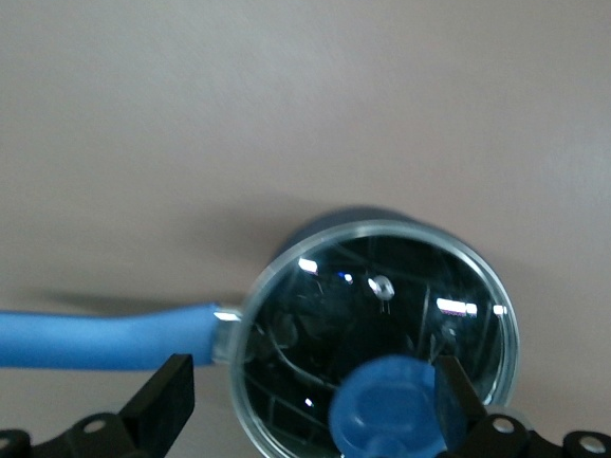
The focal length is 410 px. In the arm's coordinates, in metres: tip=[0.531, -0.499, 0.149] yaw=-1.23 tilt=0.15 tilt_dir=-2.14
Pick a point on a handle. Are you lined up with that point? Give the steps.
Handle: at (36, 341)
Going straight down, the gripper lands at: (311, 291)
Error right in the image: about -0.152 m
Error up in the image: about -0.018 m
Image right, in the arm's axes = (cos(yaw), sin(yaw)) = (cos(-1.23), sin(-1.23)) = (0.334, -0.942)
Image up, in the arm's axes = (-sin(yaw), cos(yaw)) = (0.942, 0.334)
Move = error right * image right + error up * image up = -0.152 * (0.334, -0.942) + (-0.018) * (0.942, 0.334) = (-0.068, 0.137) m
Goal = tip + move = (0.531, -0.499) + (-0.068, 0.137) = (0.463, -0.362) m
Distance to move = sqrt((-0.068)^2 + 0.137^2) = 0.153 m
Lined up (within 0.02 m)? 0.153 >= 0.02, so no
